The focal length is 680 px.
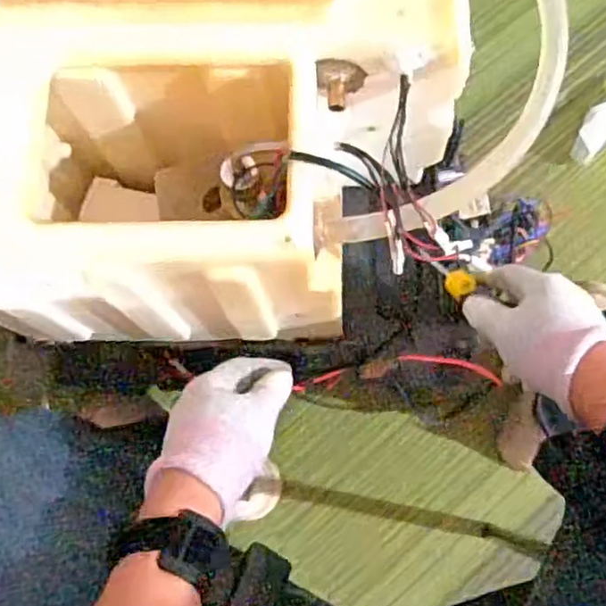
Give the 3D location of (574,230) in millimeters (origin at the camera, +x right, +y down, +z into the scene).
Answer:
(409, -109, 995)

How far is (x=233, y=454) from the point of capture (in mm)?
413

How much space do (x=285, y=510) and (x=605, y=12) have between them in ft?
3.310

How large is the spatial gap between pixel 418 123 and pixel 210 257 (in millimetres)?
224

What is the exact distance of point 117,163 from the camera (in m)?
0.553

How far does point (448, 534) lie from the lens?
901mm

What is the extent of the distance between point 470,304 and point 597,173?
2.080 feet

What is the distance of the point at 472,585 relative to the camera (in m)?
0.884

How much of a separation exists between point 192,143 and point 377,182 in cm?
17.7

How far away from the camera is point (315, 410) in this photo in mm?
925

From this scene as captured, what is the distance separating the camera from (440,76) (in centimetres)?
47.5

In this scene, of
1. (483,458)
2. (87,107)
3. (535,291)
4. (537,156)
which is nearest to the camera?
(535,291)

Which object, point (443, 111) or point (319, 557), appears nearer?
point (443, 111)

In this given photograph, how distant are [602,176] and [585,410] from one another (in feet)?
2.354

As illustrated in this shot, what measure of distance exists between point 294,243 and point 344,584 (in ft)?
2.175

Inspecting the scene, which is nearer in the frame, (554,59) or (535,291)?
(554,59)

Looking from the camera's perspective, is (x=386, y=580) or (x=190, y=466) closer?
(x=190, y=466)

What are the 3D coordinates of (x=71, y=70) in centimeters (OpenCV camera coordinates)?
(-14.6, -14.8, 44.5)

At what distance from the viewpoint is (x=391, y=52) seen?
0.430 meters

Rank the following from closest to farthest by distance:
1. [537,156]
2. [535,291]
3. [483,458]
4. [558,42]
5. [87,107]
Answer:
[558,42] < [535,291] < [87,107] < [483,458] < [537,156]

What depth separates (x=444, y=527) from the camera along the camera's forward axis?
903 mm

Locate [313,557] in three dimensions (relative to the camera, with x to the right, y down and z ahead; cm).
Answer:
(1.6, 34.2, 91.0)

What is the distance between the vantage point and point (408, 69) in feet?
1.426
